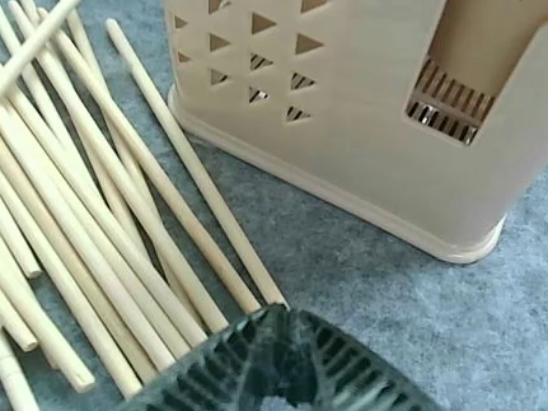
**Question:** Pixel (143, 135) and pixel (262, 284): which of them is farther from the lens?
[A] pixel (143, 135)
[B] pixel (262, 284)
**Answer:** A

**Question:** Pixel (449, 96) and pixel (546, 334): which of them is farther from the lens?
[A] pixel (449, 96)
[B] pixel (546, 334)
**Answer:** B

**Question:** Range to pixel (141, 144)?
[A] 22 centimetres
[B] 45 centimetres
**Answer:** A

**Question:** Give the depth of pixel (121, 125) relative to the camera.
[A] 22 centimetres
[B] 41 centimetres
**Answer:** A

**Question:** Need depth of pixel (46, 9) from the camera.
[A] 63 centimetres
[B] 25 centimetres
[C] 101 centimetres
[D] 40 centimetres
**Answer:** B

**Question:** How far apart are pixel (46, 9) and pixel (141, 144) in real space, point to point?
[A] 14 centimetres
[B] 26 centimetres
[C] 8 centimetres
**Answer:** C

